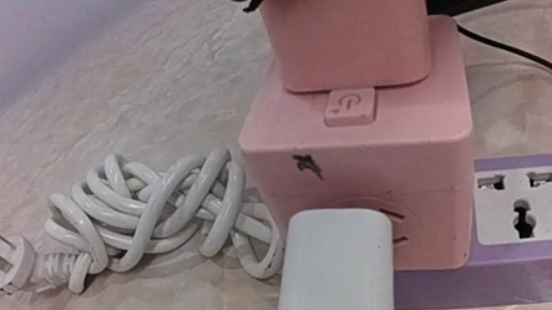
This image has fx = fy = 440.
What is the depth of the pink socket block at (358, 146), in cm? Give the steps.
Actual span ~ 5.3 cm
Edge pixels: (242, 151), (470, 142)
Span in the image = sqrt((470 - 242)**2 + (151 - 142)**2) = 228 px
Depth = focal length * actual span / span in the image = 440 * 5.3 / 228 = 10.2 cm
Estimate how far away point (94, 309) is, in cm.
19.1
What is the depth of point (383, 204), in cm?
11.0
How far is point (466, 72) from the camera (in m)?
0.27
